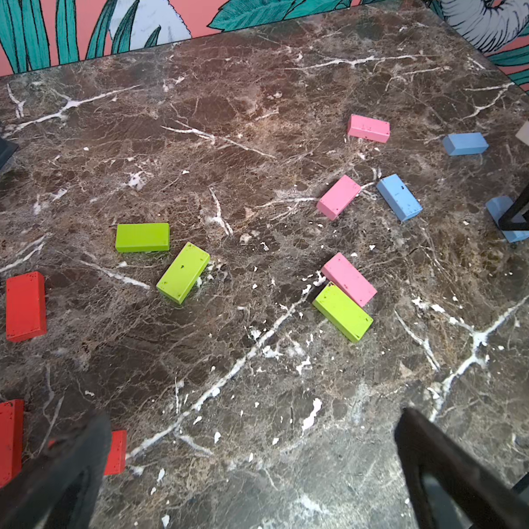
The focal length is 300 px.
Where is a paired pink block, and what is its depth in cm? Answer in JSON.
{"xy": [339, 270], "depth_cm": 34.4}
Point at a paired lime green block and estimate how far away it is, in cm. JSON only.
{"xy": [333, 302], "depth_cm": 32.7}
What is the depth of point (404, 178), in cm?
43.5
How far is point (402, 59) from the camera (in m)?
0.56
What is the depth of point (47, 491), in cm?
6.8
